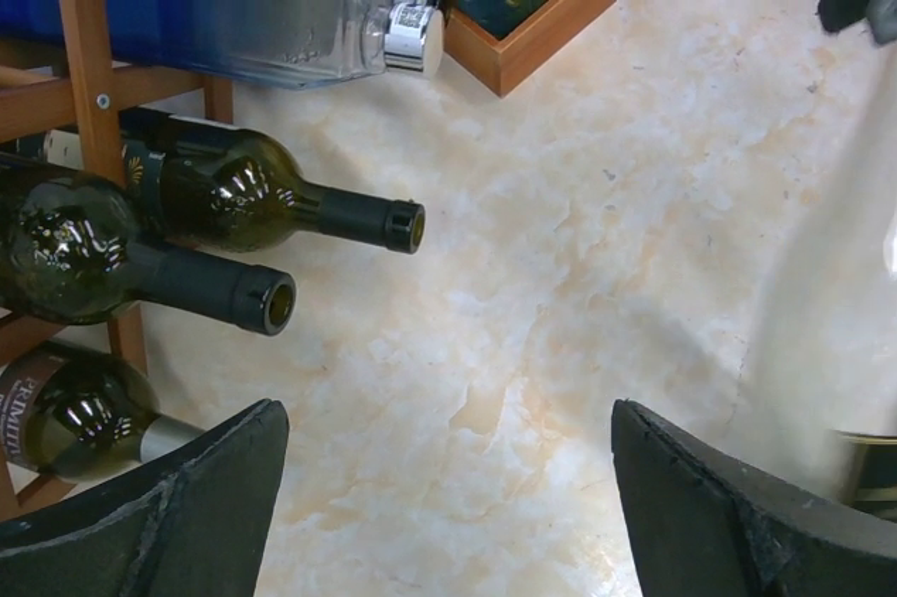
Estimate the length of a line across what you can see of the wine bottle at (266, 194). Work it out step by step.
Real span ≈ 6.3 cm
Endpoints: (255, 249), (277, 144)
Span in pixels = √((277 − 255)² + (249 − 144)²) = 107 px
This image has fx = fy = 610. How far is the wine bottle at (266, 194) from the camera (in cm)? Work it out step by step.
Distance from the camera = focal length × real span / span in pixels = 610 × 6.3 / 107 = 35.9 cm
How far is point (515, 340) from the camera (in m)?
0.41
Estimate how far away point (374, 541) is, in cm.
38.2
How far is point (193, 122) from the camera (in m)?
0.36
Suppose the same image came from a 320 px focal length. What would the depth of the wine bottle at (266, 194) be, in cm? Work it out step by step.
Distance from the camera = focal length × real span / span in pixels = 320 × 6.3 / 107 = 18.8 cm
